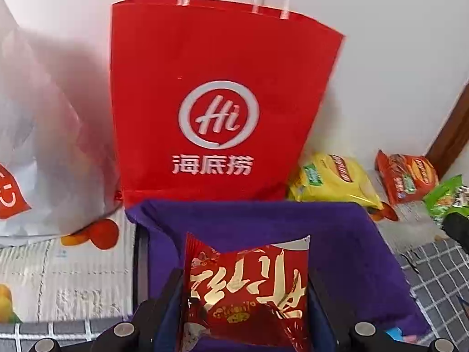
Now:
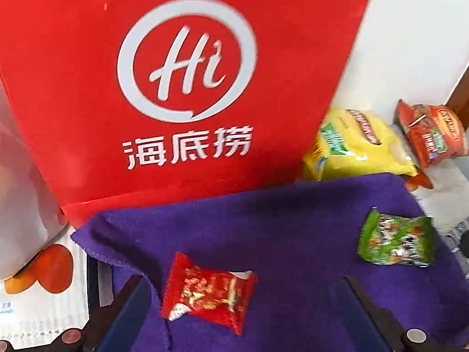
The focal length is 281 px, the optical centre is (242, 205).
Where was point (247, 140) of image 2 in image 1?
[249, 165]
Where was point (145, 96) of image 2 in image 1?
[192, 130]
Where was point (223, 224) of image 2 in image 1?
[227, 220]
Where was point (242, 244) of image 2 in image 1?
[238, 235]
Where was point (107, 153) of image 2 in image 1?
[162, 161]
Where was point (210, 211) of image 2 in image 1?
[220, 210]
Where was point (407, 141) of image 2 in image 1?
[382, 183]
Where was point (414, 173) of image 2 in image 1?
[381, 207]
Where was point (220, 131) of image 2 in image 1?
[232, 157]
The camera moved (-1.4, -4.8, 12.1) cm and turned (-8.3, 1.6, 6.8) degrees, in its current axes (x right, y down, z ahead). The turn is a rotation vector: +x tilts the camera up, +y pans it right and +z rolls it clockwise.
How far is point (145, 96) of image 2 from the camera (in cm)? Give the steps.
Match in image 1: (192, 130)
Lens distortion: too large to triangulate
Depth by eye ≈ 15.4 cm
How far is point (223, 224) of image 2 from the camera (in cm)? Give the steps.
Match in image 1: (227, 220)
Lens distortion: small
Corrected for the turn = (227, 220) rotated by (8.3, -1.6, -6.8) degrees = (219, 181)
Disparity in y = 181 - 224 = -43 px
Pixels from centre = 181 - 205 = -24 px
Depth = (focal length * move down - pixels from centre * move ahead) / disparity = (281 * (-4.8) - (-24) * 12.1) / (-43) = (-1348.8 - (-290.4)) / (-43) = -1058.4 / (-43) = 24.6 cm
